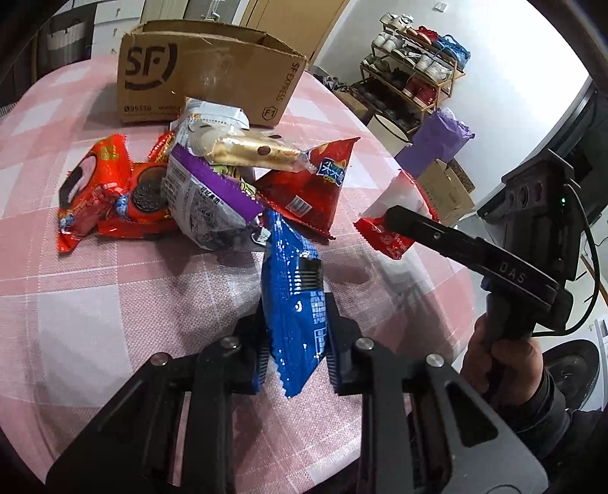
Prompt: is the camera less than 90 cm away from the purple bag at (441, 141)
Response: No

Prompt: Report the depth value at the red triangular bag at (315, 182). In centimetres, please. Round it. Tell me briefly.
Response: 17 cm or so.

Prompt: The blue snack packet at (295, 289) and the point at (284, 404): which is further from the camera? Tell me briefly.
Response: The point at (284, 404), by depth.

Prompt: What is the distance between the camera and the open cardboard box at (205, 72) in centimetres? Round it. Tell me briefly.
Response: Looks like 17 cm.

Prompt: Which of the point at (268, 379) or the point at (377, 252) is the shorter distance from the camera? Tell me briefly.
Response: The point at (268, 379) sits closer.

